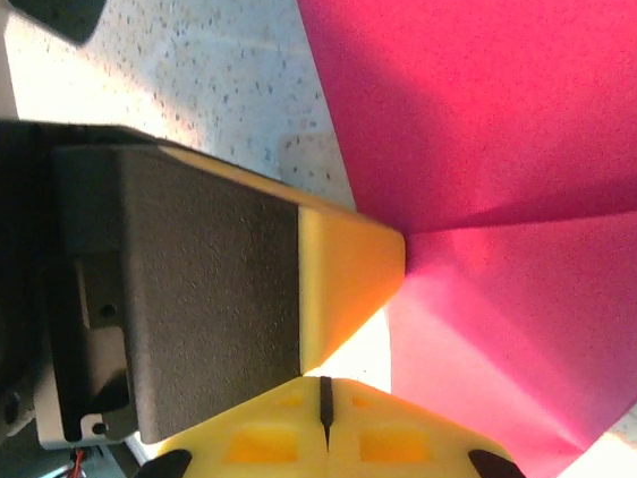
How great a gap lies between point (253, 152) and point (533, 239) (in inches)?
3.76

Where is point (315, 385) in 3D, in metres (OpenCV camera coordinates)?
(-0.001, 0.028, 0.084)

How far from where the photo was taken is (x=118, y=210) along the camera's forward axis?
0.257 feet

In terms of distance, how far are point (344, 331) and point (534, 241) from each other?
0.148ft

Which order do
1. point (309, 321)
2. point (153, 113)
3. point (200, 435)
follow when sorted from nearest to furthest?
point (200, 435)
point (309, 321)
point (153, 113)

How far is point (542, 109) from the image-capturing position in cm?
8.9

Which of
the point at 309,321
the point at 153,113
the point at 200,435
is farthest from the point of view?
the point at 153,113

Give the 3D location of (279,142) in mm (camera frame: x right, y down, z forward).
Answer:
(-13, -31, 144)

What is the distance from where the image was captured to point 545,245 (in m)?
0.093

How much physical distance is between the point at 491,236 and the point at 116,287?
3.18 inches

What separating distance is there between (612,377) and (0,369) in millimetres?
114

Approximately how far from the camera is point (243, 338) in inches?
3.40

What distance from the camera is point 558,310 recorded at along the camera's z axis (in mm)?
93

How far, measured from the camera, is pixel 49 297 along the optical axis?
8.5 cm

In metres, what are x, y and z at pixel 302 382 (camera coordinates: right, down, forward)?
(-0.003, 0.028, 0.086)

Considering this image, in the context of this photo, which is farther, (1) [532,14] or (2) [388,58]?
(2) [388,58]

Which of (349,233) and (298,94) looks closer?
(349,233)

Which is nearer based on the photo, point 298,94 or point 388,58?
point 388,58

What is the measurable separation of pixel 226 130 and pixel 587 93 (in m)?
0.117

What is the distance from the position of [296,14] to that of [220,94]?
0.148 ft

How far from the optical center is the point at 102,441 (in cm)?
9.2

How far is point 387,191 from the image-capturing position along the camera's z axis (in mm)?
118

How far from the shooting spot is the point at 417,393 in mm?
123
